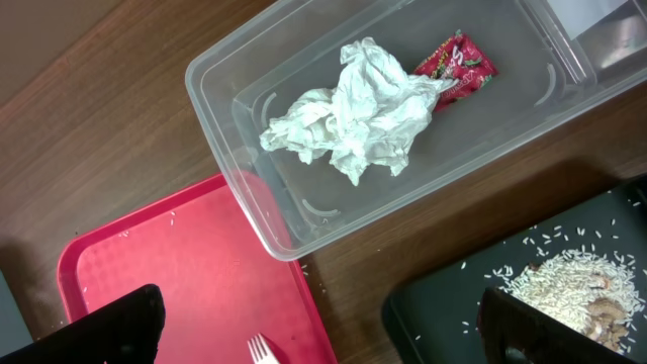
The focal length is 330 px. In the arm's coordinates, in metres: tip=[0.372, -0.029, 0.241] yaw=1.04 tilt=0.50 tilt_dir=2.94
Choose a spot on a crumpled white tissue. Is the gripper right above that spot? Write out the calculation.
Crumpled white tissue: pixel (354, 112)
Going straight down, the gripper lands at: (364, 225)
Gap right in the picture ≈ -0.006 m
Gap up in the picture ≈ 0.108 m
Picture right, in the arm's axes = (cos(yaw), sin(yaw)) = (cos(1.04), sin(1.04)) = (0.506, 0.862)
Picture up, in the arm's axes = (-sin(yaw), cos(yaw)) = (-0.862, 0.506)
Move = gap right × picture right + gap up × picture up = -0.006 × (0.506, 0.862) + 0.108 × (-0.862, 0.506) = (-0.096, 0.049) m
Target = tip + move = (0.372, -0.029) + (-0.096, 0.049) = (0.276, 0.020) m
Distance to move = √((-0.096)² + 0.049²) = 0.108 m
Lined up (within 0.02 m)? 0.108 ≥ 0.02, so no
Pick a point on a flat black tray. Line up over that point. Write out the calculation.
Flat black tray: pixel (445, 313)
Going straight down, the gripper lands at: (364, 225)
Gap right in the picture ≈ 0.080 m
Gap up in the picture ≈ -0.087 m
Picture right, in the arm's axes = (cos(yaw), sin(yaw)) = (cos(1.04), sin(1.04)) = (0.506, 0.862)
Picture up, in the arm's axes = (-sin(yaw), cos(yaw)) = (-0.862, 0.506)
Move = gap right × picture right + gap up × picture up = 0.080 × (0.506, 0.862) + (-0.087) × (-0.862, 0.506) = (0.115, 0.025) m
Target = tip + move = (0.372, -0.029) + (0.115, 0.025) = (0.487, -0.004) m
Distance to move = √(0.115² + 0.025²) = 0.118 m
Lined up to begin with (within 0.02 m)? 0.118 ≥ 0.02, so no
